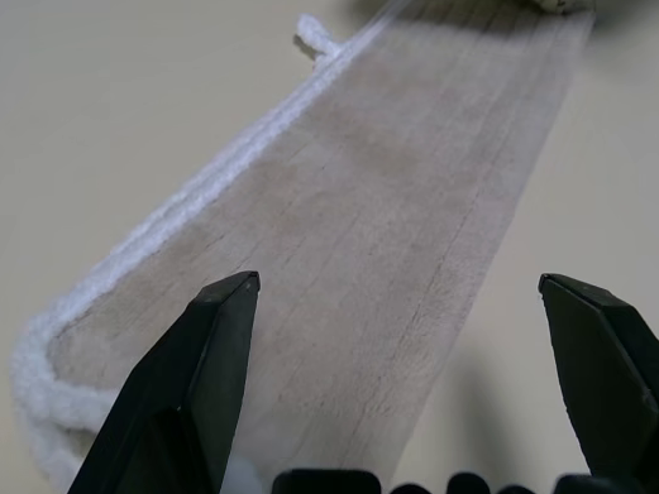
[INFO] point x=367, y=301 camera distance: 18.1 centimetres
[INFO] point x=210, y=346 vs point x=396, y=51 nearer camera: point x=210, y=346
[INFO] point x=640, y=192 camera distance: 21.1 centimetres
[INFO] closer to camera (point x=283, y=14 vs point x=638, y=428): point x=638, y=428
